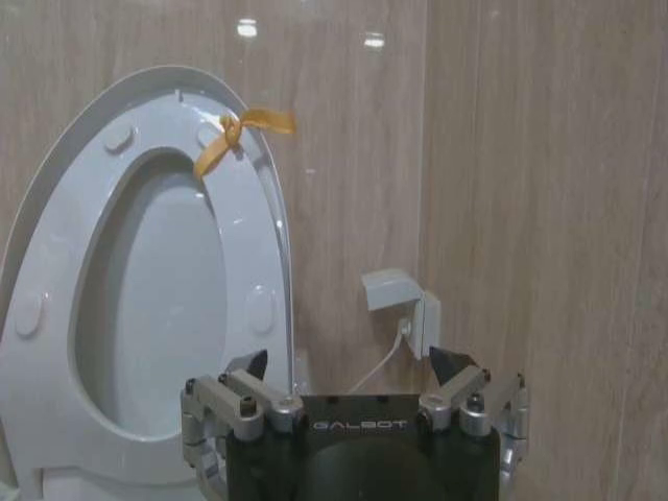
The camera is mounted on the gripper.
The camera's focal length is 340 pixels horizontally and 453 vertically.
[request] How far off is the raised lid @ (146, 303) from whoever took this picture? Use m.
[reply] The camera is separated from the raised lid @ (146, 303) by 0.500 m.
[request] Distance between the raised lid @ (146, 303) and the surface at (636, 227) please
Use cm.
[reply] The actual distance between the raised lid @ (146, 303) and the surface at (636, 227) is close to 58.6 cm.
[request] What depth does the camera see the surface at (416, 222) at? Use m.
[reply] The surface at (416, 222) is at a depth of 0.773 m.
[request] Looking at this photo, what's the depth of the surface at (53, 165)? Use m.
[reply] In camera coordinates, the surface at (53, 165) has a depth of 0.475 m.
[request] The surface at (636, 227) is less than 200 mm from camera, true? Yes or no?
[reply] no
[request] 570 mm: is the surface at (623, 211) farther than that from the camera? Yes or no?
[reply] no
